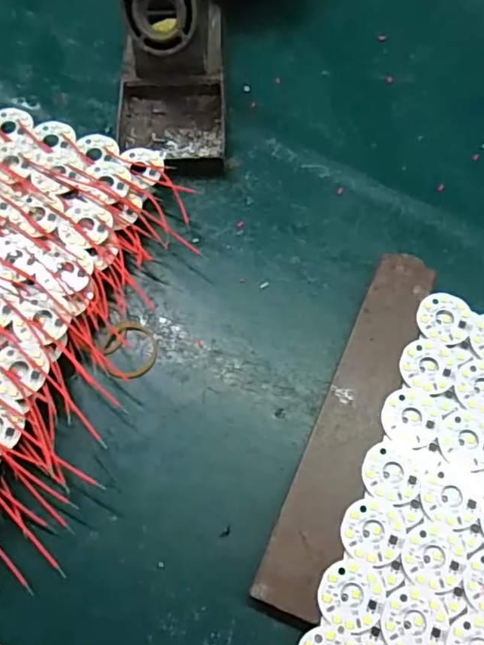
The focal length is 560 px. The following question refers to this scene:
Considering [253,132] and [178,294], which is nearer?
[178,294]

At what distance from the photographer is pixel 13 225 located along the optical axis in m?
0.344

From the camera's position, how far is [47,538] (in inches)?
11.09

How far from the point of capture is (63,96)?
408 mm

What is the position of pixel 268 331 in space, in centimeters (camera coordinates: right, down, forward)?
(1.6, 0.6, 32.8)

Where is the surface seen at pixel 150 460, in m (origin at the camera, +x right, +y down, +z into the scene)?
(-0.049, 0.074, 0.301)

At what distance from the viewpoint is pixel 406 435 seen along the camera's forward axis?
0.282m

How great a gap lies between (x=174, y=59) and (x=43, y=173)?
116mm

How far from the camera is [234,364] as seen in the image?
320 millimetres

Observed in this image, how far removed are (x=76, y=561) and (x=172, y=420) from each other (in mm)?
85

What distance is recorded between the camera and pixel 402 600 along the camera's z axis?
251mm

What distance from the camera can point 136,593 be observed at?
0.272 m

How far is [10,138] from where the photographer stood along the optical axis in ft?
1.218

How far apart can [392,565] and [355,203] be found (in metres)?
0.218

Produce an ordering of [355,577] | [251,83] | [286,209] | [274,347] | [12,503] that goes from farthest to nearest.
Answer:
[251,83] → [286,209] → [274,347] → [12,503] → [355,577]

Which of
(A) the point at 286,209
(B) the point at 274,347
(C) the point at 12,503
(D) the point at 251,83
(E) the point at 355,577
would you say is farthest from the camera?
(D) the point at 251,83

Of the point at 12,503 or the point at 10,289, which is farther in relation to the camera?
the point at 10,289

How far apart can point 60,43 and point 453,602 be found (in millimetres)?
441

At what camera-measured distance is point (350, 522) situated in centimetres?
26.6

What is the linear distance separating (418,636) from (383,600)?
21 millimetres

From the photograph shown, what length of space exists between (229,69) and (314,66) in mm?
60

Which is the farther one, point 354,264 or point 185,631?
point 354,264

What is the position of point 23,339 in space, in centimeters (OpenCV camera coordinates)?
(-11.7, 1.0, 31.0)
